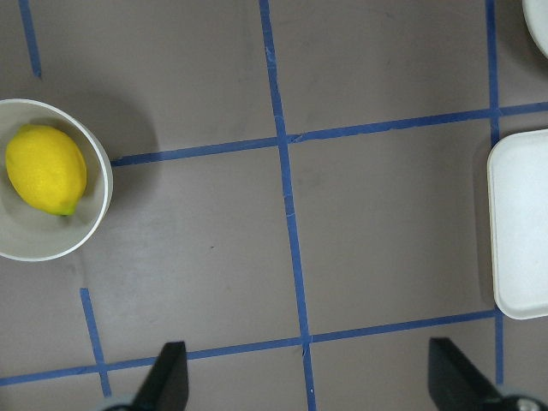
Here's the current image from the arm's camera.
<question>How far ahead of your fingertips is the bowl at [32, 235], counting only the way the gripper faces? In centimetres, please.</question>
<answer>25.0 centimetres</answer>
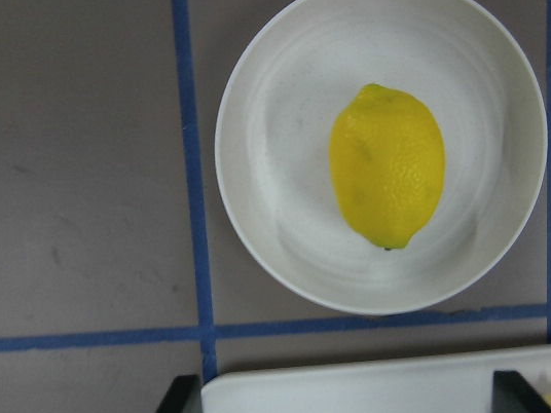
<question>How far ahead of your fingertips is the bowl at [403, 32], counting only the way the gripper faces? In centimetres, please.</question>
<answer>14.7 centimetres</answer>
